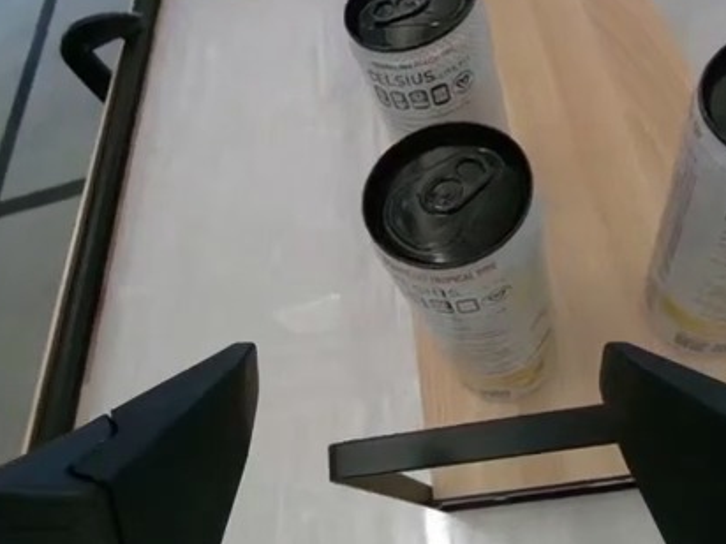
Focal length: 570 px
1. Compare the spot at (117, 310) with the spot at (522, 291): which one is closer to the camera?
Looking at the spot at (117, 310) and the spot at (522, 291), what sits nearer the lens is the spot at (522, 291).
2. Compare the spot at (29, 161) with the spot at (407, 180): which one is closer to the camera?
Looking at the spot at (29, 161) and the spot at (407, 180), what sits nearer the lens is the spot at (407, 180).
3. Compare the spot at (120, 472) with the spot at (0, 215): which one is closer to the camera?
Looking at the spot at (120, 472) and the spot at (0, 215), what sits nearer the lens is the spot at (120, 472).
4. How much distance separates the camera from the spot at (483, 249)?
The distance between the lens and the spot at (483, 249) is 0.169 m.
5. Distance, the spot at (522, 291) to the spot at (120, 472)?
As the crow flies, the spot at (522, 291) to the spot at (120, 472) is 0.153 m.
